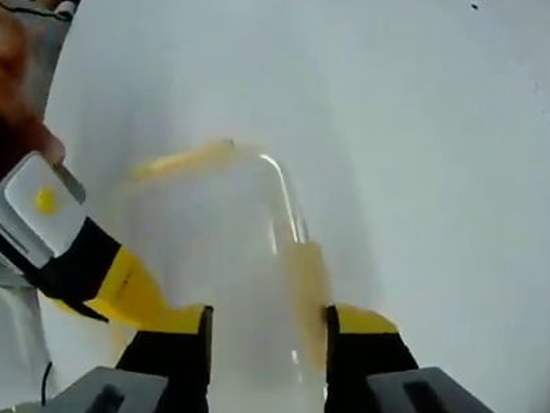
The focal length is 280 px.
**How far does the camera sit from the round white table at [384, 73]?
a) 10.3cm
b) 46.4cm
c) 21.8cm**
c

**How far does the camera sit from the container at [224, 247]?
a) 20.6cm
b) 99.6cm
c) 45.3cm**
a

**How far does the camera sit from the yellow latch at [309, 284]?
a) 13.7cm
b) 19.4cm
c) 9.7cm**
b

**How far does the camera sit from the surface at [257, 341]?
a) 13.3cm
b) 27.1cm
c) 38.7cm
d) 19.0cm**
d

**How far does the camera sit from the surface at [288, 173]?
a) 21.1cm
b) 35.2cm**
a

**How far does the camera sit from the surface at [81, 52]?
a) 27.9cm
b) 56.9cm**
a

